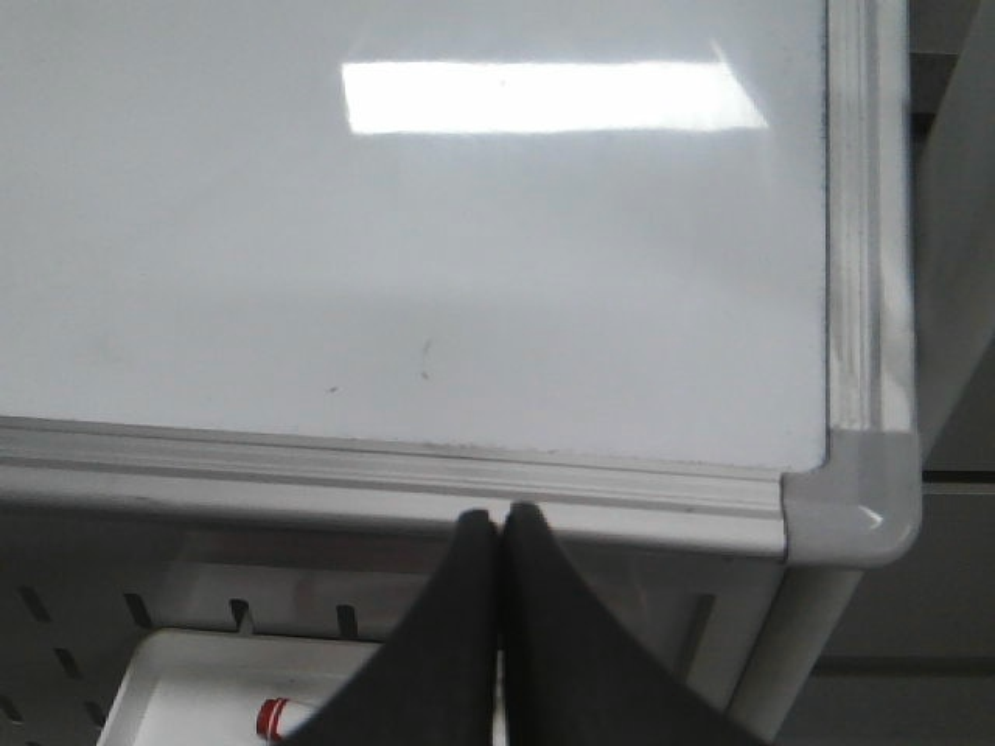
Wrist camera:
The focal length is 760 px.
The lateral offset of the white tray located at (204,684) from the gripper fingertips is 12 centimetres to the left.
The horizontal offset in the image from the tool tip to the red-banded marker located at (277,720) is 8 centimetres to the left.
Along the gripper's pointing direction, the red-banded marker located at (277,720) lies ahead of the fingertips by 12 centimetres.
The forward offset of the white tray located at (204,684) from the gripper's fingertips along the gripper's pointing direction is 14 centimetres.
